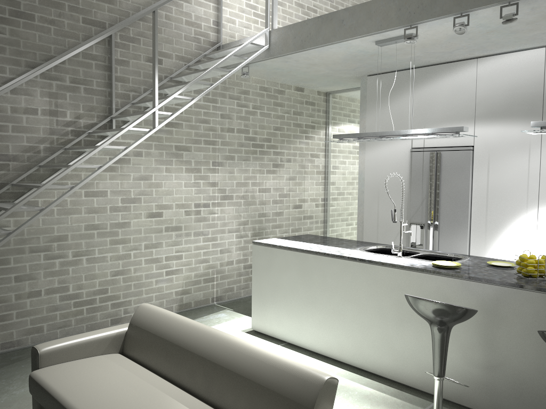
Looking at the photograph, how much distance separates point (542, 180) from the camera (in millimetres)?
4743

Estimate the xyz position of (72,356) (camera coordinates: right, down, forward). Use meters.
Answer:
(-1.36, 1.04, 3.22)

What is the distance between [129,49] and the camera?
511cm

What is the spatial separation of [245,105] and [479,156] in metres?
2.97

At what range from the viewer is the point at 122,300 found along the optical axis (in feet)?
17.1

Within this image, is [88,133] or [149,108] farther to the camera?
[149,108]

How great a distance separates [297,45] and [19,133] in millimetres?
2875

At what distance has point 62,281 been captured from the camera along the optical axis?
187 inches

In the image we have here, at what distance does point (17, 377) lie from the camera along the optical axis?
3872 mm

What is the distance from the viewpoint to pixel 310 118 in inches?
285

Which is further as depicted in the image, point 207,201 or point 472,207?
point 207,201

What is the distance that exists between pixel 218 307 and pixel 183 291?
525 millimetres

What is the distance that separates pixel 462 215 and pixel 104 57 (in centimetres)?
423

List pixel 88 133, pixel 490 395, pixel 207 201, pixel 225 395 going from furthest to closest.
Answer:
1. pixel 207 201
2. pixel 88 133
3. pixel 490 395
4. pixel 225 395

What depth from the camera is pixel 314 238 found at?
5255mm

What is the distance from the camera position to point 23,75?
171 inches

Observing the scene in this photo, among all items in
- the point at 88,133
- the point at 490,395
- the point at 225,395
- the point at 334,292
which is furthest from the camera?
the point at 88,133

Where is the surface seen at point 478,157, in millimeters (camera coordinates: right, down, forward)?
(2250, -512, 5190)

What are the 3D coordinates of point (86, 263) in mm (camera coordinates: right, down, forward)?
(-1935, 617, 4909)

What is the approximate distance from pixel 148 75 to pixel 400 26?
276cm

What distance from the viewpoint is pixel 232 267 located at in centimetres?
631

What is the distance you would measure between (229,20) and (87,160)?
2.61m

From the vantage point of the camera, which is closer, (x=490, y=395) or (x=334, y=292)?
(x=490, y=395)
